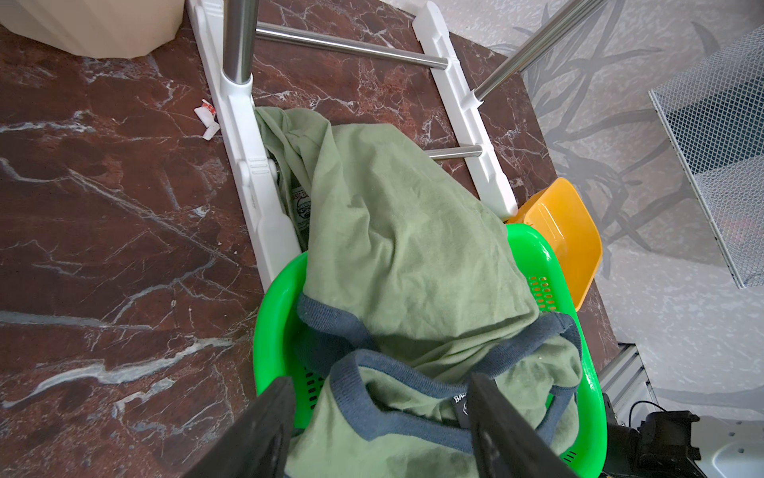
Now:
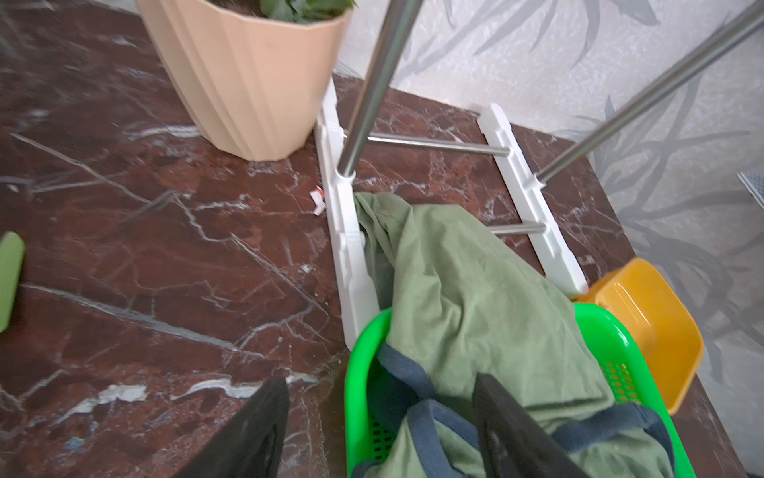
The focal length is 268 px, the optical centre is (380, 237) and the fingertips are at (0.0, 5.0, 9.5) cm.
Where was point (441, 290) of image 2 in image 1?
[369, 223]
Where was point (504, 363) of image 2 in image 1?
[439, 294]
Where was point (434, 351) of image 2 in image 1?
[364, 293]
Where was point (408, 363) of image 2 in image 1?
[332, 313]
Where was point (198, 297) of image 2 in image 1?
[25, 265]
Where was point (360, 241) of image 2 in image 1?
[269, 171]
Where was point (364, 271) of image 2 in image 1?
[277, 209]
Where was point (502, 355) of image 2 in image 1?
[438, 287]
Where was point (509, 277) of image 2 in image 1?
[445, 202]
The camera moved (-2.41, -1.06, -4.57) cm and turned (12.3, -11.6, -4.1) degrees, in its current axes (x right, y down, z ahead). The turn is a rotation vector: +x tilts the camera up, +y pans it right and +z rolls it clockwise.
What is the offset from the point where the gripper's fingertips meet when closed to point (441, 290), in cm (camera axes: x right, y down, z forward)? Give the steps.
In image 1: (369, 223)
Lens distortion: small
Corrected for the turn = (369, 223) rotated by (-12.3, 11.6, 4.1) degrees = (423, 282)
Disparity in x = 423 - 441 = -18 px
Pixels from centre = 423 - 380 = 43 px
Depth = (focal length * move right - pixels from centre * move ahead) / disparity = (268 * (-2.41) - 43 * (-4.57)) / (-18) = (-645.88 - (-196.51)) / (-18) = -449.37 / (-18) = 25.0 cm
Right of the camera ≈ 5.7 cm
Down from the camera ≈ 4.6 cm
Offset = (right, down, depth) - fingertips = (5.7, 4.6, 25.0) - (0.0, 5.0, 9.5) = (5.7, -0.4, 15.5) cm
Would the fingertips close on that exact spot? no
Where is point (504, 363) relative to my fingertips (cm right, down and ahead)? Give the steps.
In image 1: (439, 294)
Lens distortion: small, but non-square pixels can throw off triangulation
Depth by eye ≈ 22.9 cm
Right of the camera ≈ 10.6 cm
Down from the camera ≈ 10.0 cm
Offset = (right, down, depth) - fingertips = (10.6, 10.0, 22.9) - (0.0, 5.0, 9.5) = (10.6, 5.0, 13.4) cm
Would the fingertips close on that exact spot? no
